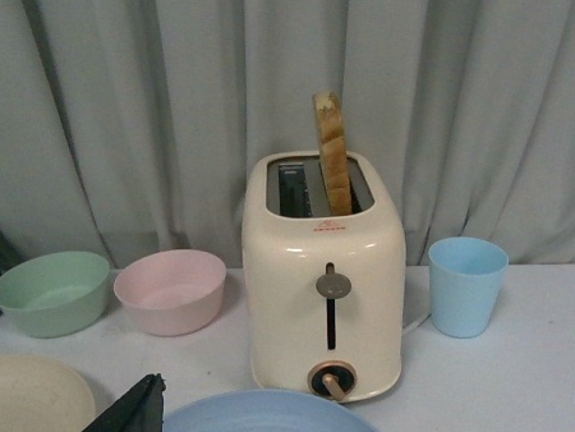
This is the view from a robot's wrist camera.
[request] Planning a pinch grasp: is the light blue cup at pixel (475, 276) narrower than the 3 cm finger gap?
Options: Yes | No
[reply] No
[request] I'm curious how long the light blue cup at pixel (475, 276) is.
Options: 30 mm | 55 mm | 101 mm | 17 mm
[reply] 101 mm
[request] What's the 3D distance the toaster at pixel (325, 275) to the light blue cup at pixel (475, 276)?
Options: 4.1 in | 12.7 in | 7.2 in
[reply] 7.2 in
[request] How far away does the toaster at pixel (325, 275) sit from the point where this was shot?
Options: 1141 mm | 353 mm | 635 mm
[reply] 353 mm
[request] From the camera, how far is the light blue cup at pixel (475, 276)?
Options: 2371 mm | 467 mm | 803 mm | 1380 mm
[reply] 467 mm
